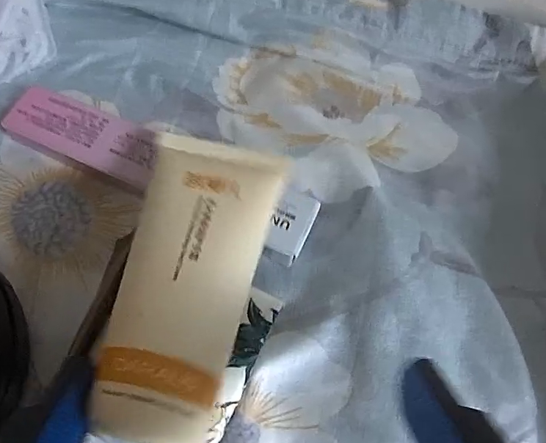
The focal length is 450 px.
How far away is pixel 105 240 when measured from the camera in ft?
0.495

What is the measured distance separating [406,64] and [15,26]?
18.5 centimetres

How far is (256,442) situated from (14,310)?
0.290ft

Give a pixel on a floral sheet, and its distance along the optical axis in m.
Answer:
[433,259], 0.157 m

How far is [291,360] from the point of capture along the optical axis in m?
0.140

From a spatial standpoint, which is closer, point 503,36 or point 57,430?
point 57,430

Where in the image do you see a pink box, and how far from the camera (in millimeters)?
[81, 134], 162 millimeters

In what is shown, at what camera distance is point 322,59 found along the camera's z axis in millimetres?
189

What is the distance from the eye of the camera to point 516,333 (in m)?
0.149

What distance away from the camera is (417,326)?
14.7cm

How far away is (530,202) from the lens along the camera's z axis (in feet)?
0.566

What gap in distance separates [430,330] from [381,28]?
0.135 metres

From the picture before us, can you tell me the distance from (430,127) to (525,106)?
0.196ft

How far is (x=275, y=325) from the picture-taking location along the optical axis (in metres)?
0.144

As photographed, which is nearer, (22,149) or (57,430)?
(57,430)

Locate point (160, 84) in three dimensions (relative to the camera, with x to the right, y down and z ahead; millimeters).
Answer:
(-46, -57, 178)

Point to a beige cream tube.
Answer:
[183, 288]

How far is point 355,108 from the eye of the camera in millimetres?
181

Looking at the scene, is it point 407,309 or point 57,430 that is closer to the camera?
point 57,430

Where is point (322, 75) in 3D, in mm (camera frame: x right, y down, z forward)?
(22, -63, 186)
